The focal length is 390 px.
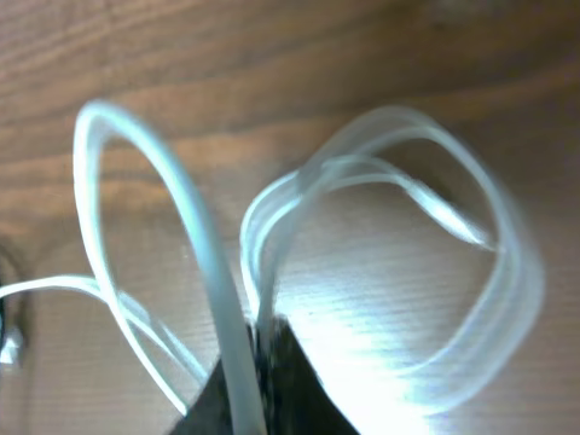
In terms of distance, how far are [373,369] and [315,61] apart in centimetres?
12.7

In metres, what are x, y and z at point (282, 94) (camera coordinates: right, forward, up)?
(-0.004, 0.160, 0.050)

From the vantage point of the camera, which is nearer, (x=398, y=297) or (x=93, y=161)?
(x=398, y=297)

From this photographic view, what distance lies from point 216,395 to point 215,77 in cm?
13.6

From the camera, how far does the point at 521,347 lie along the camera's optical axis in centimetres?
15.3

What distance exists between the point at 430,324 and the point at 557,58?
0.104 metres

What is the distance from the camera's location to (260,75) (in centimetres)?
16.1

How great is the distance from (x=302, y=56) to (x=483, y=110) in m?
0.070

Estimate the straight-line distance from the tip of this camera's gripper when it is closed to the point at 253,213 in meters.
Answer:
0.082

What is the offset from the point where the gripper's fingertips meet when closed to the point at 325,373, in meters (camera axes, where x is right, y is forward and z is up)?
(0.025, 0.075, -0.032)

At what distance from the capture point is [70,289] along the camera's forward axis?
19.2 centimetres

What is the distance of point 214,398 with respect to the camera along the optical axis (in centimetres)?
6.5

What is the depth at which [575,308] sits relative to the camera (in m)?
0.148

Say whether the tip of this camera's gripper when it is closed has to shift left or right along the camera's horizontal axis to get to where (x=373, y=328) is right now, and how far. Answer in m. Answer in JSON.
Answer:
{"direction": "right", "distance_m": 0.043}

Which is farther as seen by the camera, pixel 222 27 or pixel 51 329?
pixel 51 329

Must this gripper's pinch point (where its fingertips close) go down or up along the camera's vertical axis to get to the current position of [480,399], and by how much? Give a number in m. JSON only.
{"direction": "down", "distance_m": 0.036}

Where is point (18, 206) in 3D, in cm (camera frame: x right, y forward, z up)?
(-14.4, 19.3, 0.6)

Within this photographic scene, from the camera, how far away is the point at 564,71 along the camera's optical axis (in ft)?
0.463

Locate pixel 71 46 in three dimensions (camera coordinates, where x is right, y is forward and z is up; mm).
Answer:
(-105, 177, 82)

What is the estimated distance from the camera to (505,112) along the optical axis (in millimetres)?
146

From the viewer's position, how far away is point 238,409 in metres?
0.064

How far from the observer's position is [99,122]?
179 mm

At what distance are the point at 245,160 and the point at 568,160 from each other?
0.117 m

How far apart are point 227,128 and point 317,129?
0.038 m
